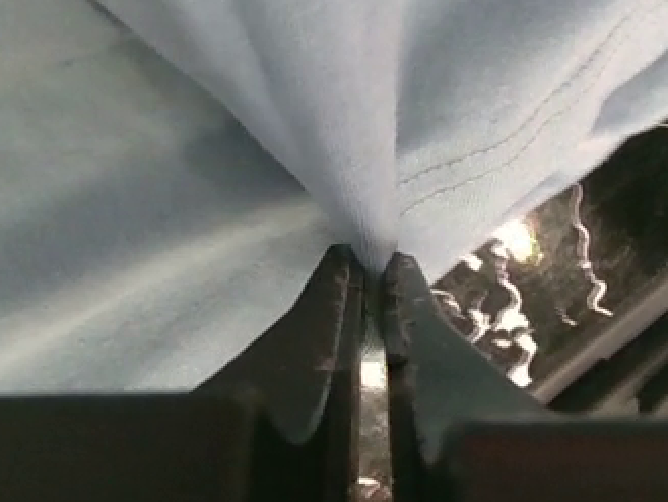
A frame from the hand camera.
**What's the camera depth reading for pixel column 628, row 183, in m? Digits only.**
0.223

**What's the camera depth reading for pixel column 459, row 9, in m? Digits only.**
0.145

**What's the camera depth reading for pixel column 486, row 385, in m? Digits only.**
0.084

**What's the camera depth reading for pixel column 366, row 98, in m? Digits only.**
0.128

**What's the camera depth reading for pixel column 437, row 72, in m? Digits only.**
0.145

**What's the camera depth reading for pixel column 82, row 74, in m? Digits only.**
0.123

**Distance of pixel column 189, row 472 from the lens, in m? Digits only.**
0.034

**what is distance between pixel column 189, row 472 and pixel column 366, row 98
(in m) Digits only.**
0.100

